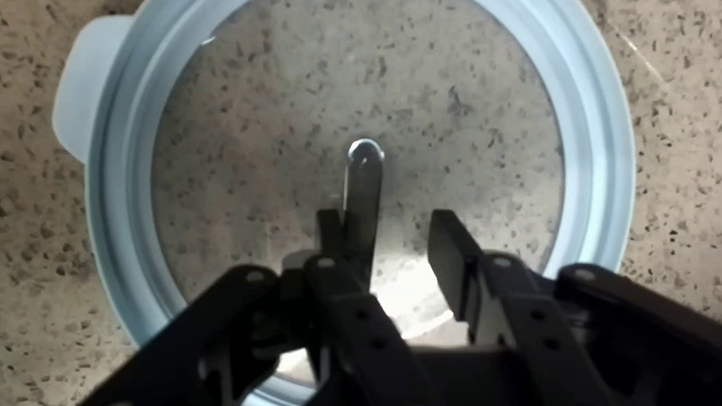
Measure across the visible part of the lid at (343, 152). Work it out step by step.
True size ≈ 19.0 cm
Endpoints: (90, 152), (632, 152)
Apparent size = 632 - 90 = 542 px
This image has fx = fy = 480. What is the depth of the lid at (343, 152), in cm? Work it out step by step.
Distance from the camera = focal length * true size / apparent size = 480 * 19.0 / 542 = 16.8 cm
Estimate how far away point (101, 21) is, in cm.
14.6
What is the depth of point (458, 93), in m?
0.177
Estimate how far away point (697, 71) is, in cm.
19.1
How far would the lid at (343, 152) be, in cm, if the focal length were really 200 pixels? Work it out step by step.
Distance from the camera = focal length * true size / apparent size = 200 * 19.0 / 542 = 7.0 cm
